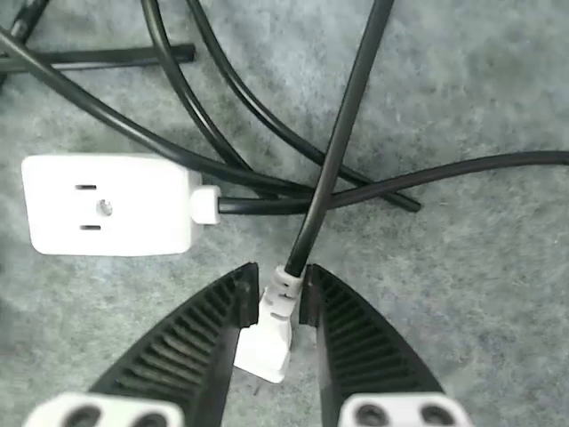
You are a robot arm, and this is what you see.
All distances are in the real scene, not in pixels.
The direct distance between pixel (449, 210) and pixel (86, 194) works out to eleven centimetres.
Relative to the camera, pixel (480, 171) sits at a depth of twelve centimetres.
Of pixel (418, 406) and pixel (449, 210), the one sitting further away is pixel (449, 210).
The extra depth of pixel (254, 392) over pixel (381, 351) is six centimetres.
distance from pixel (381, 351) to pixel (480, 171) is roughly seven centimetres
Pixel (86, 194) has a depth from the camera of twelve centimetres.
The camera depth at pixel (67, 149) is thirteen centimetres.
